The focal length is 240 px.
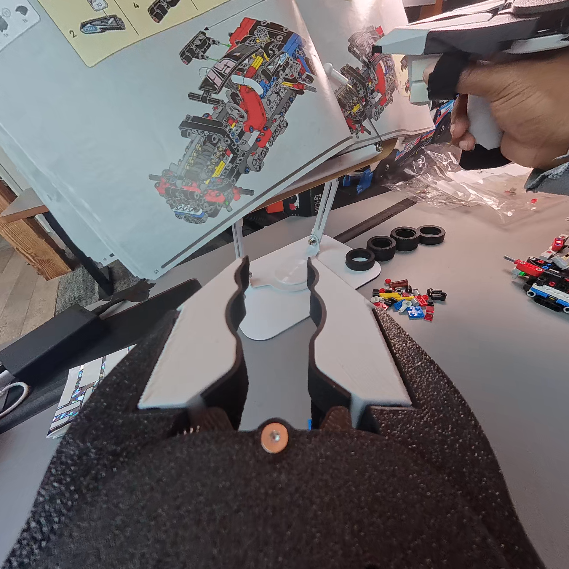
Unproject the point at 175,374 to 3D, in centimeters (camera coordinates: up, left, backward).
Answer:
(-2.6, 3.1, -6.9)

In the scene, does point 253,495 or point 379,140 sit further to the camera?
point 379,140

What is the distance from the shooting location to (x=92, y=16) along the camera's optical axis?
0.147m

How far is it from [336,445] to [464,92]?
29.8 cm

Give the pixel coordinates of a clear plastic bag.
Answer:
[461,181]

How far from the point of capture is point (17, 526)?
0.186m

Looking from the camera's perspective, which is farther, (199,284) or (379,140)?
(199,284)

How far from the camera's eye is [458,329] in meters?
0.261

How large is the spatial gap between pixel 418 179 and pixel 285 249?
352 mm

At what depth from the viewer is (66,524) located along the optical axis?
0.042 m

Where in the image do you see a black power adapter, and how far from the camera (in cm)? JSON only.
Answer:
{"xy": [46, 341], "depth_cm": 30.7}

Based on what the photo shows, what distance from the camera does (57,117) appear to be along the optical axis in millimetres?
151

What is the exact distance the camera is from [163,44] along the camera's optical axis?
0.516 ft

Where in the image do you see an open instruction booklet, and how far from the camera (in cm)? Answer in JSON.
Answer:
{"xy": [123, 123], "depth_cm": 15.6}

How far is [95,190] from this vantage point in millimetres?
166

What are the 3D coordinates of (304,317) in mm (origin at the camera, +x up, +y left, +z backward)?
(-42, -25, -304)

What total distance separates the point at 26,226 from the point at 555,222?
8.777 ft

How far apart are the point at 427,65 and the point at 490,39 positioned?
53 mm

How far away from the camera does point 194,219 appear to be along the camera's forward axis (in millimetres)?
176

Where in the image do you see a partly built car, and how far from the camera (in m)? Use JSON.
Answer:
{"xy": [548, 277], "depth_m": 0.261}

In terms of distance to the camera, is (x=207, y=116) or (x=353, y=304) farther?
(x=207, y=116)
